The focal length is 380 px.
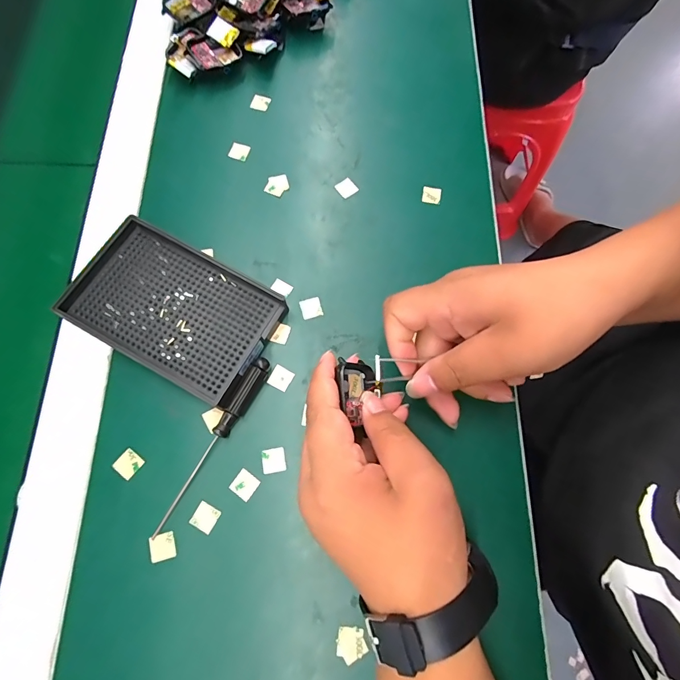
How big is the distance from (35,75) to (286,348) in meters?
1.384

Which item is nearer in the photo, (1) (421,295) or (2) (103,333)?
(1) (421,295)

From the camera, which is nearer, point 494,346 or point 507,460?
point 494,346

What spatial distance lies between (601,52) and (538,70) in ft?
0.367

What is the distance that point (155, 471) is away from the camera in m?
0.259

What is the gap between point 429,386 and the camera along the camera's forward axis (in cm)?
23.6

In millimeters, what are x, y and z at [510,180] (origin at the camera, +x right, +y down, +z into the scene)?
(528, -493, 1179)

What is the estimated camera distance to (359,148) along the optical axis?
1.116ft

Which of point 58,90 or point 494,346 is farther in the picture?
point 58,90

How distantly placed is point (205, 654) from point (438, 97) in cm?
48.0

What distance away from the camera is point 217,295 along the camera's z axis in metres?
0.282

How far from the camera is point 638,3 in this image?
590mm

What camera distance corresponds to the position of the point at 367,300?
299 mm

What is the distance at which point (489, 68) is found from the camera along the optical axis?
64.9 cm

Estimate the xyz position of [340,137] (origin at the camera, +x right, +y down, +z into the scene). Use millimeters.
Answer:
(1, -183, 344)

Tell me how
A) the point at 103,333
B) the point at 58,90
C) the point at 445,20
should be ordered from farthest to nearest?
1. the point at 58,90
2. the point at 445,20
3. the point at 103,333

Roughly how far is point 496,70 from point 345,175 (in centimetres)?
51.0

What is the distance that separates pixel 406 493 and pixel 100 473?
20.6 cm

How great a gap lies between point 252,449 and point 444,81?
0.383m

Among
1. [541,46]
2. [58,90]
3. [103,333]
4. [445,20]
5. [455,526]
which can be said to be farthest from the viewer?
[58,90]

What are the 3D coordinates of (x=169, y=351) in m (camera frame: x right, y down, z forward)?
(-0.120, 0.008, 0.267)

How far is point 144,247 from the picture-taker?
0.289 m

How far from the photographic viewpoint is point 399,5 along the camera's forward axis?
401mm
